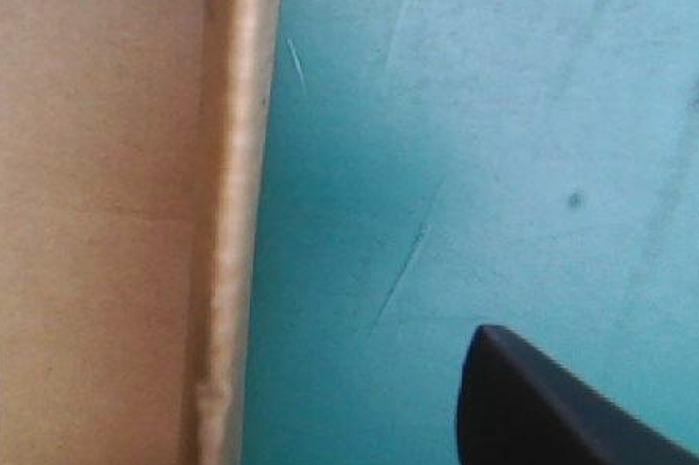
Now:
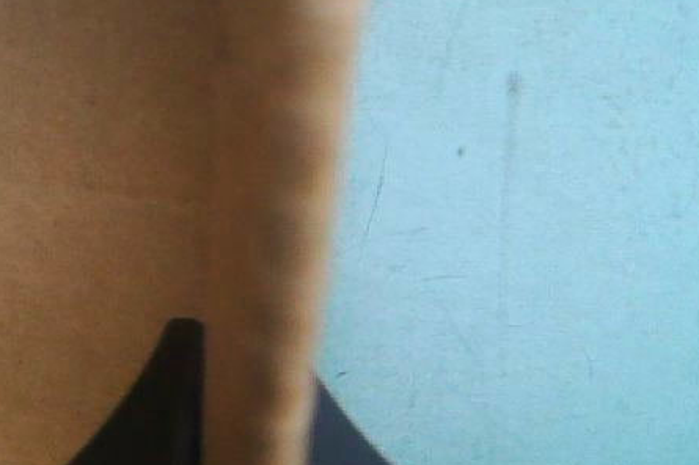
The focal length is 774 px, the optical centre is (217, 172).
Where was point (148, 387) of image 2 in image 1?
on the gripper
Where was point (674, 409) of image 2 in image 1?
out of view
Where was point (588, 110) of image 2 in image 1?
out of view
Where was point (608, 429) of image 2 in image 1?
out of view
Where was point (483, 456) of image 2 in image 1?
out of view
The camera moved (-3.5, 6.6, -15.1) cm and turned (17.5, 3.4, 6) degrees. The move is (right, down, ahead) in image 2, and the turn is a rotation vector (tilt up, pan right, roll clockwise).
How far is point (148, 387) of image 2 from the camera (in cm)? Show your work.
Same point in image 1: it moves with the camera, so can't triangulate
Depth: about 9.6 cm
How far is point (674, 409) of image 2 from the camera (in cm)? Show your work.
Same point in image 1: out of view, so can't triangulate
Depth: about 31.9 cm
